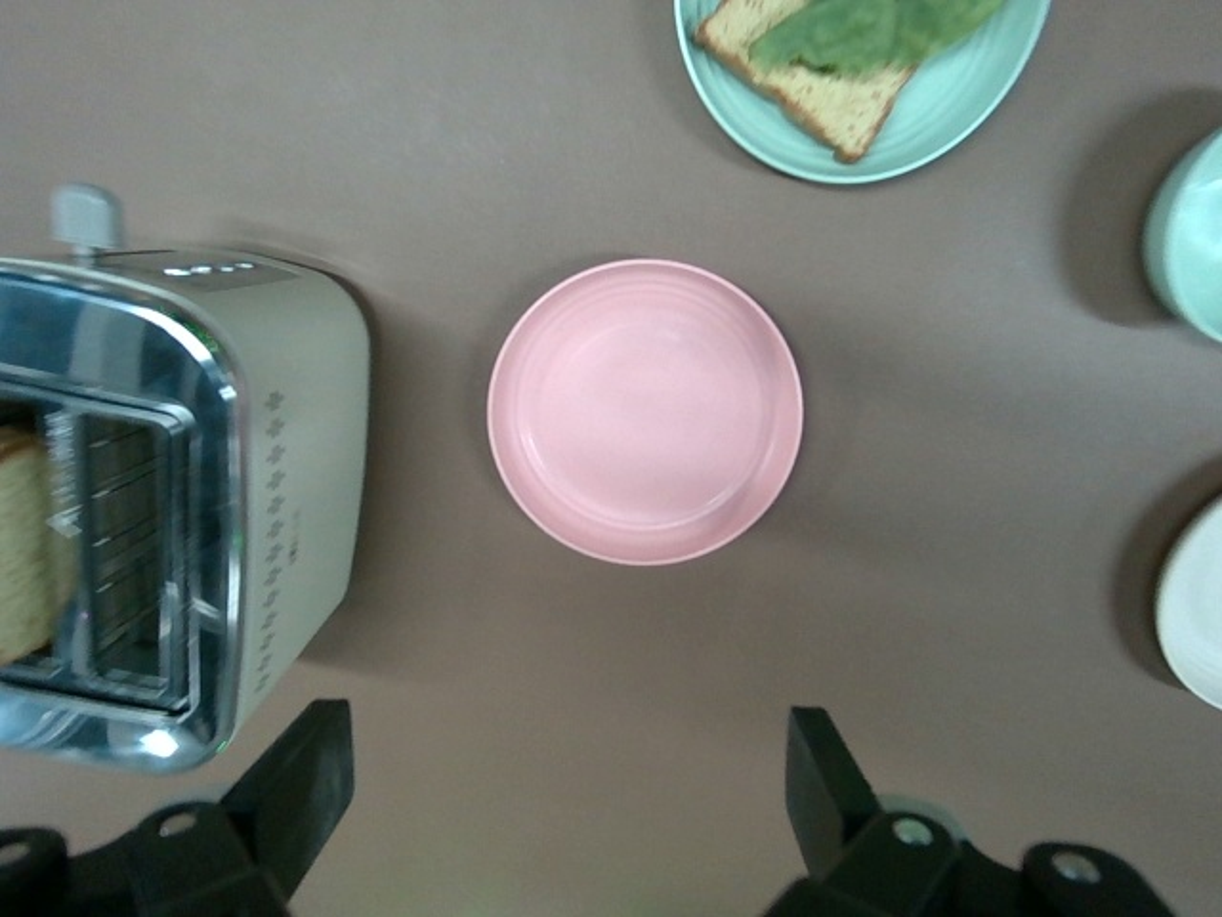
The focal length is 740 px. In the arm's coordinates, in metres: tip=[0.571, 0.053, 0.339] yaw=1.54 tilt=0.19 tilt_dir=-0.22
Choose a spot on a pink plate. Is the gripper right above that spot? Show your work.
Pink plate: pixel (646, 392)
Spot straight below the gripper: (618, 422)
Offset right in the image ≈ 0.019 m
Offset up in the image ≈ 0.020 m
Image right, in the arm's axes = (cos(yaw), sin(yaw)) = (cos(1.54), sin(1.54)) = (0.031, 1.000)
Image up, in the arm's axes = (-sin(yaw), cos(yaw)) = (-1.000, 0.031)
Move = offset right × image right + offset up × image up = 0.019 × (0.031, 1.000) + 0.020 × (-1.000, 0.031) = (-0.019, 0.020) m
Target = tip + move = (0.571, 0.053) + (-0.019, 0.020) = (0.552, 0.073) m
Length of the move = √((-0.019)² + 0.020²) = 0.028 m
Lined up (within 0.02 m)? 0.028 ≥ 0.02, so no
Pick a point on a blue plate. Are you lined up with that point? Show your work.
Blue plate: pixel (957, 86)
Spot straight below the gripper: (618, 422)
Offset right in the image ≈ 0.197 m
Offset up in the image ≈ 0.194 m
Image right, in the arm's axes = (cos(yaw), sin(yaw)) = (cos(1.54), sin(1.54)) = (0.031, 1.000)
Image up, in the arm's axes = (-sin(yaw), cos(yaw)) = (-1.000, 0.031)
Move = offset right × image right + offset up × image up = 0.197 × (0.031, 1.000) + 0.194 × (-1.000, 0.031) = (-0.188, 0.203) m
Target = tip + move = (0.571, 0.053) + (-0.188, 0.203) = (0.383, 0.256) m
Length of the move = √((-0.188)² + 0.203²) = 0.277 m
Lined up (within 0.02 m)? 0.277 ≥ 0.02, so no
